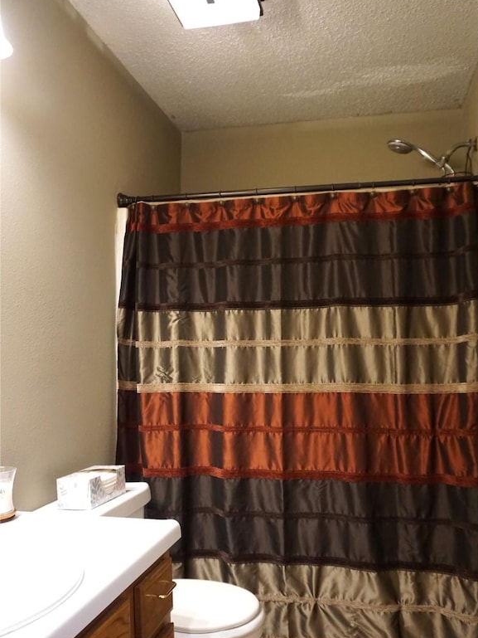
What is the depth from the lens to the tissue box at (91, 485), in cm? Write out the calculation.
Edge pixels: (56, 490), (125, 486)
Real span across the view ≈ 21.6 cm
Span in pixels = √((125 - 56)² + (490 - 486)²) = 69 px
Focal length ≈ 520 px
Depth = focal length × real span / span in pixels = 520 × 21.6 / 69 = 162.8 cm
